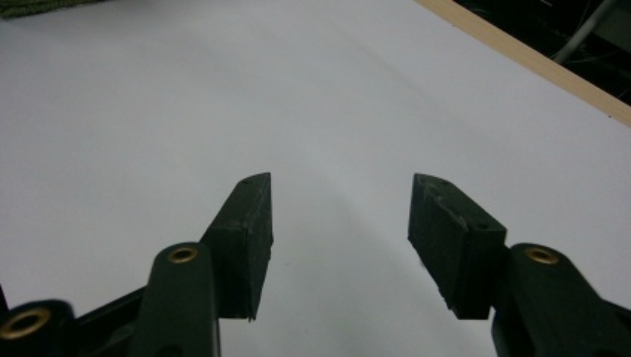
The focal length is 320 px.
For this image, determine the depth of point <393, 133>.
Its depth is about 0.294 m.
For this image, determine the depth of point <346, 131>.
Its depth is about 0.289 m.
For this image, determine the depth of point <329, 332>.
Its depth is about 0.190 m.
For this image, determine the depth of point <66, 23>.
Its depth is about 0.332 m.
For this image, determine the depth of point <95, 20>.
Its depth is about 0.341 m.
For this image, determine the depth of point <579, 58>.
Its depth is about 1.459 m.
